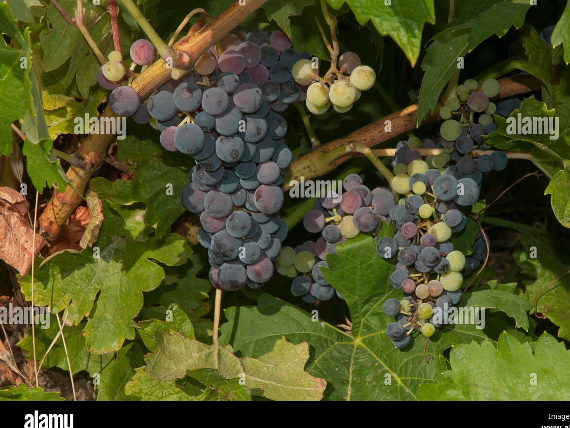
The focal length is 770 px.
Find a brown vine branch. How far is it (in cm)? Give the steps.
Pixel: (379, 135)
Opposite edges: (288, 171), (532, 76)
Apparent size = √((532 − 288)² + (171 − 76)²) = 262 px
Physical size ≈ 13.9 cm
Distance = focal length × physical size ÷ apparent size = 770 × 13.9 ÷ 262 = 40.9 cm
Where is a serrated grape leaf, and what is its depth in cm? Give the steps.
Pixel: (365, 339)
Opposite edges: (225, 312), (486, 339)
Apparent size = √((486 − 225)² + (339 − 312)²) = 262 px
Physical size ≈ 14.4 cm
Distance = focal length × physical size ÷ apparent size = 770 × 14.4 ÷ 262 = 42.3 cm
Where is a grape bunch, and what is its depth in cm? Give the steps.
Pixel: (439, 214)
Opposite edges: (403, 348), (473, 81)
Apparent size = √((473 − 403)² + (348 − 81)²) = 276 px
Physical size ≈ 14.1 cm
Distance = focal length × physical size ÷ apparent size = 770 × 14.1 ÷ 276 = 39.3 cm
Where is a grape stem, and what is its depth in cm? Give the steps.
Pixel: (216, 316)
Opposite edges: (215, 344), (218, 289)
Apparent size = √((218 − 215)² + (344 − 289)²) = 55 px
Physical size ≈ 2.9 cm
Distance = focal length × physical size ÷ apparent size = 770 × 2.9 ÷ 55 = 40.6 cm
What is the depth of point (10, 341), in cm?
41.9
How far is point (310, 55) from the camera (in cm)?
36.8
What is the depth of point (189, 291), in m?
0.439
